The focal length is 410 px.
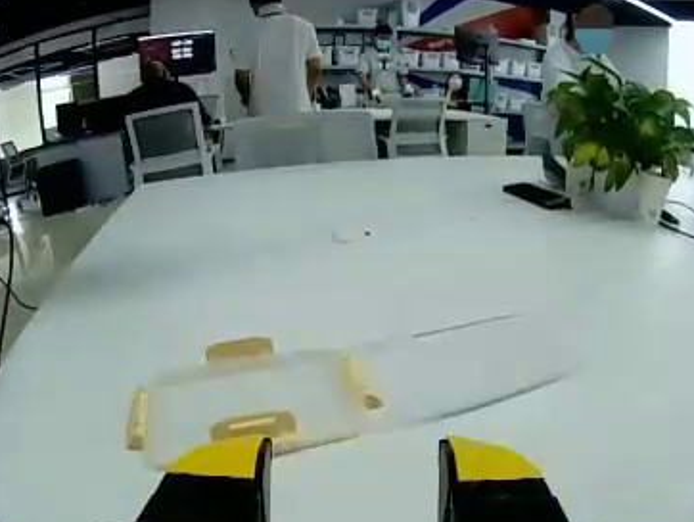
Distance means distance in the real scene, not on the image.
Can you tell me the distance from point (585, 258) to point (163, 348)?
1.932 feet

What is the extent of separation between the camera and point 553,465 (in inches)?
9.33

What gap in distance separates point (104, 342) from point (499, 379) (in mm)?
405

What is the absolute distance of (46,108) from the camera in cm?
432.1

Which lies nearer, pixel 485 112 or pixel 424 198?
pixel 424 198

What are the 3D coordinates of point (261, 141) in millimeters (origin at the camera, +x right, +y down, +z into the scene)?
(-263, -366, 1190)

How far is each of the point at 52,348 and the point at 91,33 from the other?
618.5 cm

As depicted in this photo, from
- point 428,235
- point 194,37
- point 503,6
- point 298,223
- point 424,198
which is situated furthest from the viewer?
point 503,6

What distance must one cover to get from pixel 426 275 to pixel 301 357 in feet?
0.713

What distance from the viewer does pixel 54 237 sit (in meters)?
3.093

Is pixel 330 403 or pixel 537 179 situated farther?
pixel 537 179

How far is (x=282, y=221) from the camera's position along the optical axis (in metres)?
0.719

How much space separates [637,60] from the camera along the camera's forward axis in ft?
15.499

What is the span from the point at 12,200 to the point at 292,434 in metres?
5.161

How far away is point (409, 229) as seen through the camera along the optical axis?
0.672 metres

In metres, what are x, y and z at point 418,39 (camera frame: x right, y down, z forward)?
(1.069, -3.326, 5.396)

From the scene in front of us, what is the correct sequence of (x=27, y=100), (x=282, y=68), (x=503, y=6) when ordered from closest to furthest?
(x=282, y=68)
(x=27, y=100)
(x=503, y=6)

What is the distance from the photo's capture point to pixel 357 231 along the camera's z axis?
2.174 ft

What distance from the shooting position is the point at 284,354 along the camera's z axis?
37.6 centimetres

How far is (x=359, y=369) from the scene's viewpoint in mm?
354

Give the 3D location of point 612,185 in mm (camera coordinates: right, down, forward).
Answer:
(540, -152, 688)

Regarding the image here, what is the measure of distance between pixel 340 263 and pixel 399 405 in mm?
275

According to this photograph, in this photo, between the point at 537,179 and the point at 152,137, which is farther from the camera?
the point at 152,137
